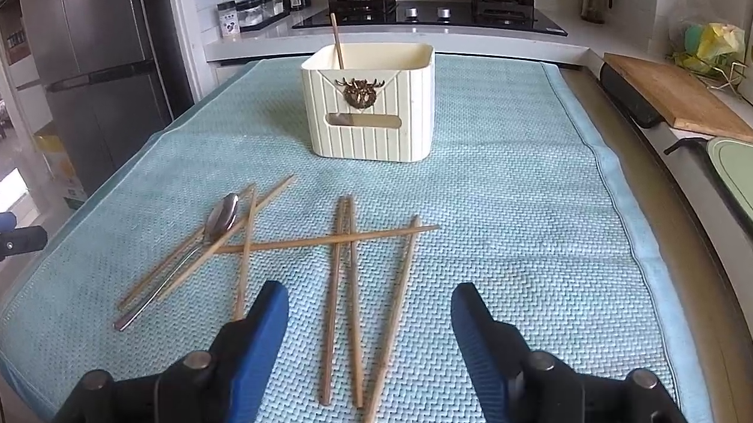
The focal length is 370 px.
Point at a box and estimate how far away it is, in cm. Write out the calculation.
Pixel: (374, 109)
Opposite edges: (305, 102), (434, 102)
Size in the image = 434 - 305 = 129 px
True size ≈ 16.2 cm
Distance from the camera = focal length × true size / size in the image = 370 × 16.2 / 129 = 46.5 cm
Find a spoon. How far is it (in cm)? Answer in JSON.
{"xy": [221, 218], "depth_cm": 38.7}
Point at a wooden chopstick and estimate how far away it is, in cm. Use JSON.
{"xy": [411, 242], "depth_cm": 35.6}
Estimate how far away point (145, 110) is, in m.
1.067
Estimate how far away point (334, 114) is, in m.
0.461
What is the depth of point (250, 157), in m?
0.524
